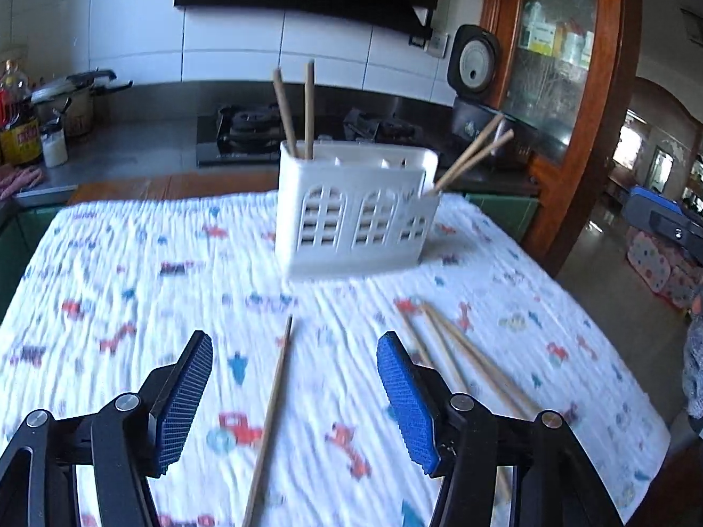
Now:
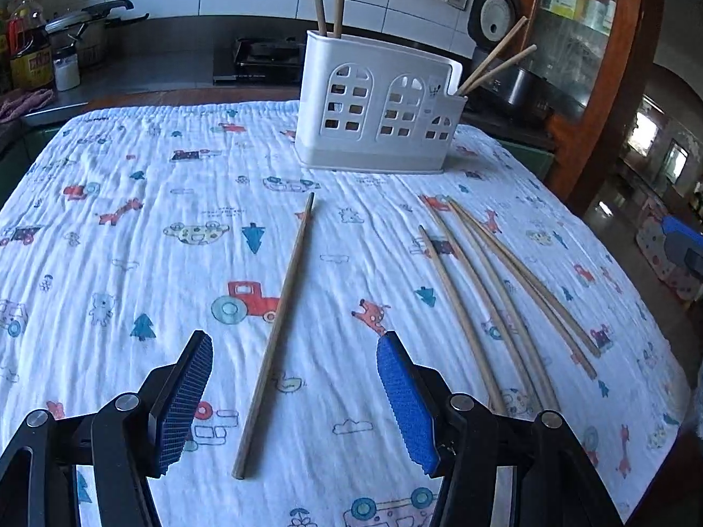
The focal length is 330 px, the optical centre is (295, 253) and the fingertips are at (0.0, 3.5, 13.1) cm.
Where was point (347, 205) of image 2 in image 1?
[323, 324]
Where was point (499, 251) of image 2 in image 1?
[468, 352]
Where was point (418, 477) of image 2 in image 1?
out of view
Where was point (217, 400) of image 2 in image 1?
[217, 513]
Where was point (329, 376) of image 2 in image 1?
[305, 493]
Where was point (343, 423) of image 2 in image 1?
out of view
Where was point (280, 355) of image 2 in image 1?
[264, 478]
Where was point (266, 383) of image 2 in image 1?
[255, 501]
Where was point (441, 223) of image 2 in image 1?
[412, 331]
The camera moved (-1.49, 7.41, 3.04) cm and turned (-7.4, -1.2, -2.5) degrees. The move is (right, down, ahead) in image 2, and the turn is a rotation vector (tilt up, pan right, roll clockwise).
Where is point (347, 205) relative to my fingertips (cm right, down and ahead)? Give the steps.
In image 1: (323, 324)
Lens distortion: small
Corrected for the turn = (323, 324) rotated by (7.4, 1.2, 2.5) degrees = (327, 282)
Disparity in y = 282 − 205 = 77 px
Pixels from centre = 282 − 253 = 29 px
Depth = (focal length × move down − pixels from centre × move ahead) / disparity = (330 × 7.41 − 29 × 3.04) / 77 = (2445.3 − 88.16) / 77 = 2357.14 / 77 = 30.6 cm
Right of the camera = (x − centre x) × depth / focal length = (347 − 295) × 30.6 / 330 = 4.8 cm
Down from the camera = (y − centre y) × depth / focal length = (205 − 253) × 30.6 / 330 = -4.5 cm
From the fingertips = (right, down, depth) − fingertips = (4.8, -4.5, 30.6) − (0.0, 3.5, 13.1) = (4.8, -8.0, 17.5) cm
Between the fingers? no
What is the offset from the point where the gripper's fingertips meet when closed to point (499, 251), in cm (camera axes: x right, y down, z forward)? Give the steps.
In image 1: (468, 352)
Lens distortion: too large to triangulate
Depth by eye ≈ 27.3 cm
Right of the camera ≈ 19.6 cm
Down from the camera ≈ -0.3 cm
From the fingertips = (right, down, depth) − fingertips = (19.6, -0.3, 27.3) − (0.0, 3.5, 13.1) = (19.6, -3.8, 14.2) cm
Between the fingers? no
